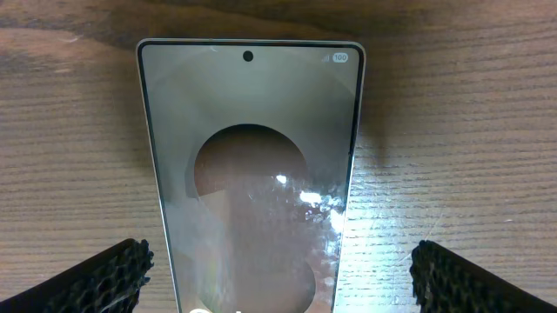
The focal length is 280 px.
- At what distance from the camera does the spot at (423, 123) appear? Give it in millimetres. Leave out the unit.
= 110
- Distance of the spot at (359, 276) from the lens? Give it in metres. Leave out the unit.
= 0.138
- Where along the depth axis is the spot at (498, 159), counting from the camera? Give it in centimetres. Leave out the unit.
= 11.4
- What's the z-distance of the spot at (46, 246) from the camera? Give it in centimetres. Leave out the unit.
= 13.7
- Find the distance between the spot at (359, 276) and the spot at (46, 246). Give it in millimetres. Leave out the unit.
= 154
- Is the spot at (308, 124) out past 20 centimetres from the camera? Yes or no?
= No.
